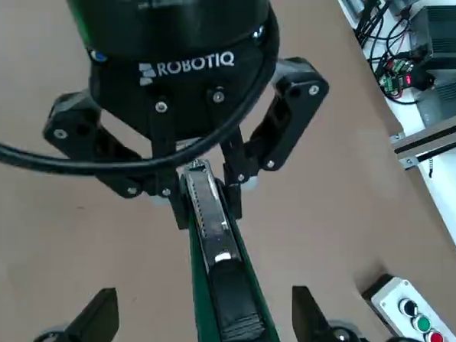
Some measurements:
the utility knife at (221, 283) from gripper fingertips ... 37 mm.
